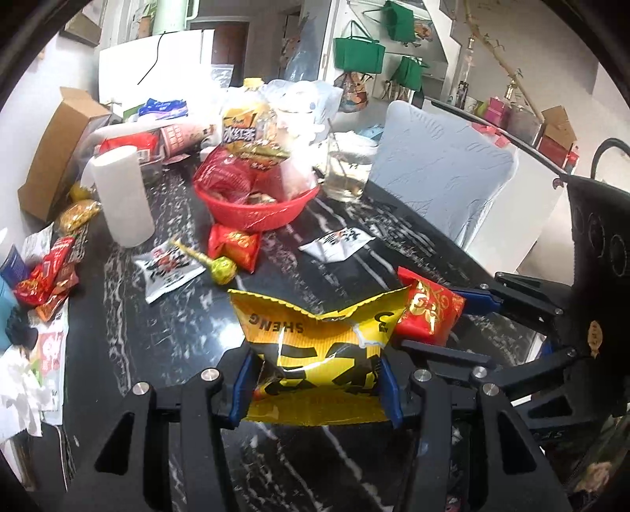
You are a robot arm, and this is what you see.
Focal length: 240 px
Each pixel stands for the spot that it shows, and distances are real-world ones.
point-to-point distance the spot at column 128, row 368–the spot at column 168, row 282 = 4.2 inches
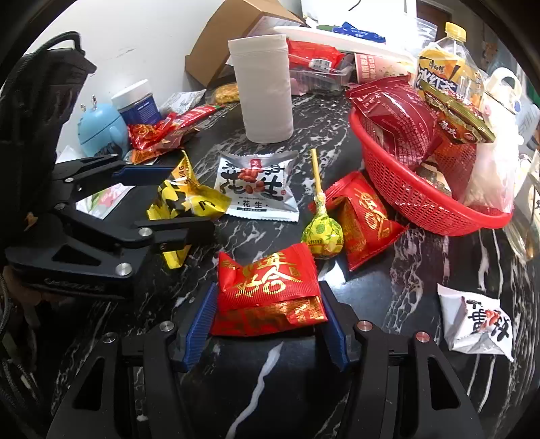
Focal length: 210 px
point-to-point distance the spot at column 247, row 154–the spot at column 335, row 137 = 4.3 inches
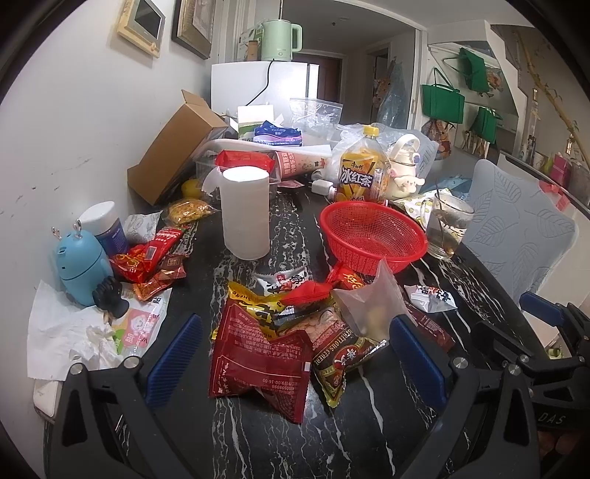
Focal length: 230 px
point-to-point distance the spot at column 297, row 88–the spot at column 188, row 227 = 34.4 inches
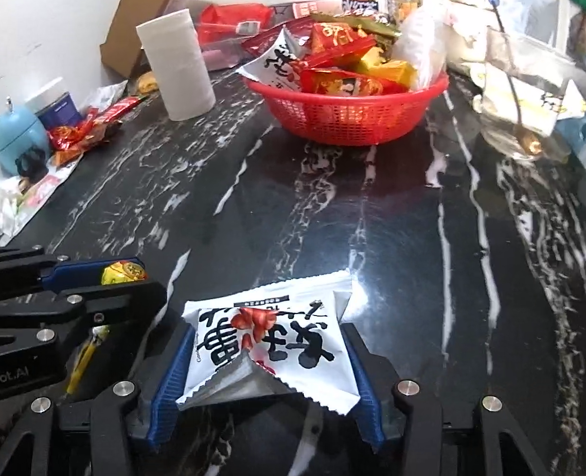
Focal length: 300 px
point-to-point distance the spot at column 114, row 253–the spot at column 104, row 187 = 4.0 inches
